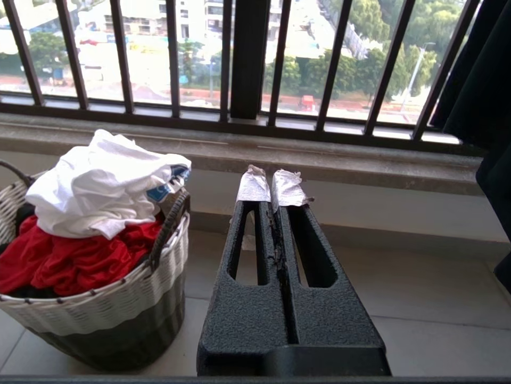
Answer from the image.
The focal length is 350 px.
1. The white garment at pixel <88, 198>: how wide?
About 194 mm.
2. How far from the camera would you say the white garment at pixel <88, 198> is?
Approximately 510 mm.
